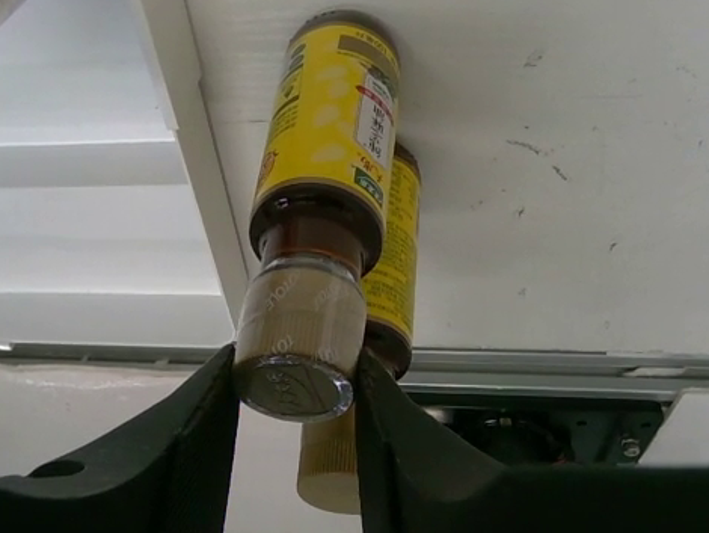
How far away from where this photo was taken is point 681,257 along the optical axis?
0.964 feet

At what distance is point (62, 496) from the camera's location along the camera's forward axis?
0.162ft

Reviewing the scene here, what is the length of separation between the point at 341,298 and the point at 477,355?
0.247 metres

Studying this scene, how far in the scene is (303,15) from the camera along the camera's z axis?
22.1 centimetres

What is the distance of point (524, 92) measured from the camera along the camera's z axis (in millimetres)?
238

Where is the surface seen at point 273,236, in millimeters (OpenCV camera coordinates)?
(-21, -8, 152)

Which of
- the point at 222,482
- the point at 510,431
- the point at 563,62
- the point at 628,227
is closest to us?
the point at 222,482

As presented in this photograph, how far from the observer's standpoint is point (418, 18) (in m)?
0.219

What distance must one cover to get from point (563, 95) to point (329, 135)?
117 mm

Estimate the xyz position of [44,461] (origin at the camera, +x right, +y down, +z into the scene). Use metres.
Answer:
(-0.276, 0.173, 0.502)

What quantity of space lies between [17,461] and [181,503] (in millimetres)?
524

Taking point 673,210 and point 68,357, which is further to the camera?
point 68,357

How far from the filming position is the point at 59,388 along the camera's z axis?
16.31 inches

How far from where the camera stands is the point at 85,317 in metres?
0.330

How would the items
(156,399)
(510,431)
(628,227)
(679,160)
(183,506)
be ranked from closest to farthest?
(183,506) < (679,160) < (628,227) < (510,431) < (156,399)

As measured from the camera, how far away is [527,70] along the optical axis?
0.231 meters

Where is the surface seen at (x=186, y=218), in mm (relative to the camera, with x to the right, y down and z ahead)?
(-84, -24, 291)

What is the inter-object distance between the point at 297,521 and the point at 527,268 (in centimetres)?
38.6

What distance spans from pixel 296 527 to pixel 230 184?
420mm

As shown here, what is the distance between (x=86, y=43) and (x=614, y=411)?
36.9cm

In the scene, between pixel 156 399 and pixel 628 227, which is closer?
pixel 628 227

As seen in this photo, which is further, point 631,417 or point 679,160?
point 631,417

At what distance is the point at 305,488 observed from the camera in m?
0.163
